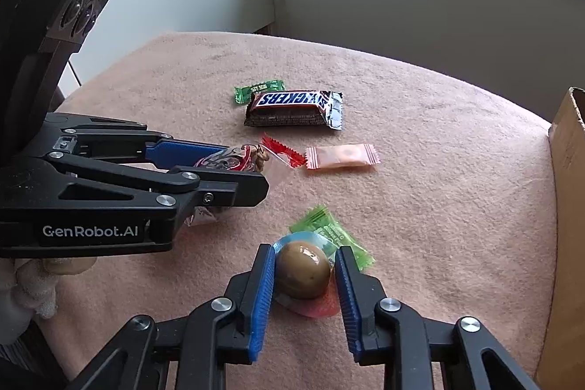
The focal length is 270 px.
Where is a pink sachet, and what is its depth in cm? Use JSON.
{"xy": [343, 155], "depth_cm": 17.9}
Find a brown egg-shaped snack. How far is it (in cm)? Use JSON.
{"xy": [301, 263], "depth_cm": 11.9}
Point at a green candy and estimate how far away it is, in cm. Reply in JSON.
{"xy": [242, 93], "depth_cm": 24.3}
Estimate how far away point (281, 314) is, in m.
0.121
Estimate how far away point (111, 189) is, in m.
0.075
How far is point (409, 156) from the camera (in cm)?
18.3
